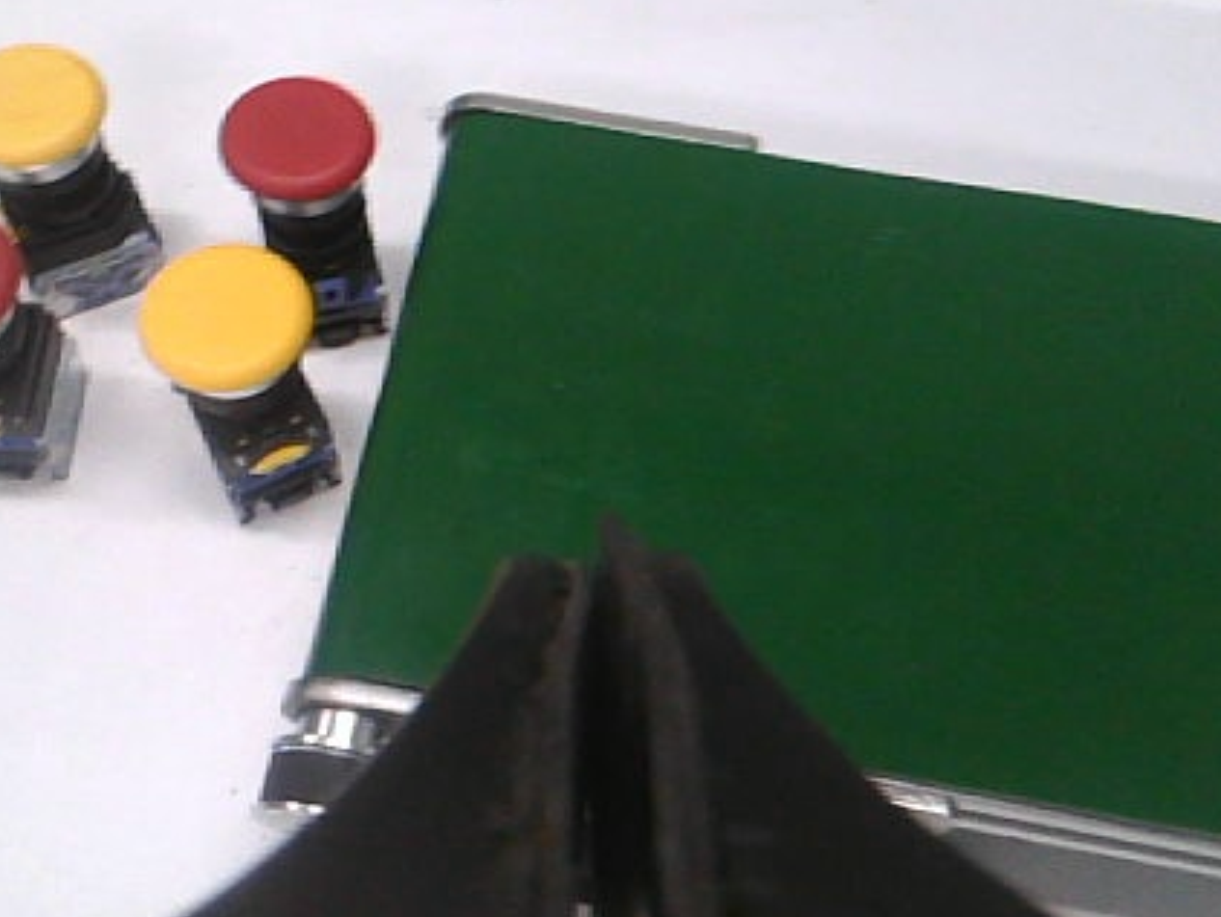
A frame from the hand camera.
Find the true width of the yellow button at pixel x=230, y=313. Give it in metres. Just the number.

0.037

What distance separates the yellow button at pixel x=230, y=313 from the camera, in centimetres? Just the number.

31.5

